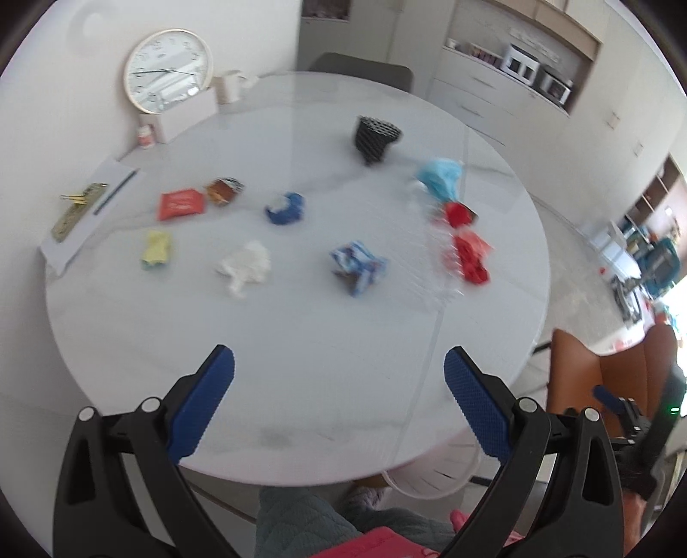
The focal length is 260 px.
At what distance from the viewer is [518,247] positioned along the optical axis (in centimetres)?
44.3

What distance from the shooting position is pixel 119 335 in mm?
259

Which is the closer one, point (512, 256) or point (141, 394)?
point (141, 394)

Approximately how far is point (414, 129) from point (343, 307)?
0.593 meters

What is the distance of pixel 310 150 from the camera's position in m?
0.504

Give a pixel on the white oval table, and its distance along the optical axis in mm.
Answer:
[300, 386], 272 mm

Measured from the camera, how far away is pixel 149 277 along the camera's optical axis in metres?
0.310

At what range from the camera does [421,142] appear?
0.597 metres

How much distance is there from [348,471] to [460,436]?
44.0 cm

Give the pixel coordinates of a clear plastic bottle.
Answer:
(429, 253)

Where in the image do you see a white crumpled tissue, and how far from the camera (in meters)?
(244, 267), 0.313 meters

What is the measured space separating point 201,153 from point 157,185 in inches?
4.82

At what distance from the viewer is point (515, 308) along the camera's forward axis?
365 mm

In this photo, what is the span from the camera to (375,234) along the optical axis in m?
0.399

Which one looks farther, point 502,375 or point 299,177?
point 299,177

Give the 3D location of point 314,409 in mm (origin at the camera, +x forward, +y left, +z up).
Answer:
(261, 26, -138)

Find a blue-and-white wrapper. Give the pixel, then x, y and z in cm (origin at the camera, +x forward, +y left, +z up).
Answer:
[357,267], at (32.2, -2.2, 1.7)

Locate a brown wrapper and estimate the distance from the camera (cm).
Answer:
(224, 191), 39.1 cm

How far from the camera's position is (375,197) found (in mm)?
446

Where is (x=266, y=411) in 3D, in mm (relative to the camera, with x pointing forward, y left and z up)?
(252, 77, -139)

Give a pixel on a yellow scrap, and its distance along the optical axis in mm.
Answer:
[155, 249], 308 mm

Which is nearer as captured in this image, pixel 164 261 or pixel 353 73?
pixel 164 261

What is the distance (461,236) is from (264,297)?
326mm
